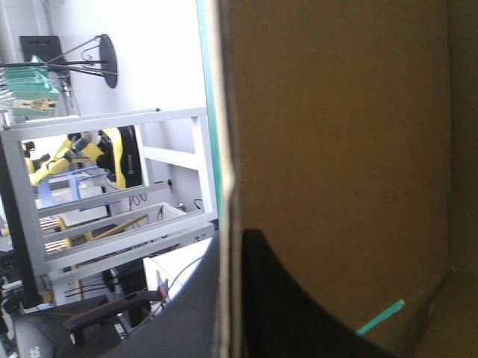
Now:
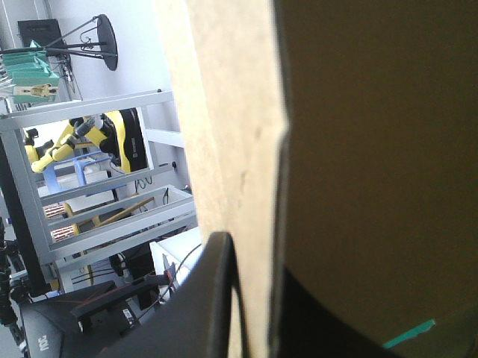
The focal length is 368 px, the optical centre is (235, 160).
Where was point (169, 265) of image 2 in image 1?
[162, 281]
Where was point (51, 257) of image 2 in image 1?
[45, 269]
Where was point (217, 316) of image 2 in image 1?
on the gripper
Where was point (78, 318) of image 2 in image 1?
[70, 330]
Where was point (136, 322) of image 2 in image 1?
[128, 337]
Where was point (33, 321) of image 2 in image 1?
[26, 333]
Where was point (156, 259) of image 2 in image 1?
[149, 276]
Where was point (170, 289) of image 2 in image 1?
[162, 305]
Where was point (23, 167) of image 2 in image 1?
[23, 178]
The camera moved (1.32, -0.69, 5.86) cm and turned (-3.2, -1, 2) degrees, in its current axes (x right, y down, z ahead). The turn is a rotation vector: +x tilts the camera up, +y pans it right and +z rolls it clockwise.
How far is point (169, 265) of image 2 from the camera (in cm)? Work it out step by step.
Same point in image 1: (162, 281)
Lens distortion: small
Corrected for the turn = (162, 281) rotated by (3.2, 1, -2) degrees = (174, 261)
Shift in x = 174 − 169 = 5 px, too small to triangulate
Depth ≈ 164.4 cm
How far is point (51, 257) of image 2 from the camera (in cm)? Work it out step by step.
Same point in image 1: (45, 269)
Lens distortion: small
Corrected for the turn = (45, 269) rotated by (3.2, 1, -2) degrees = (59, 252)
Shift in x = 59 − 51 = 8 px, too small to triangulate
Depth ≈ 179.0 cm
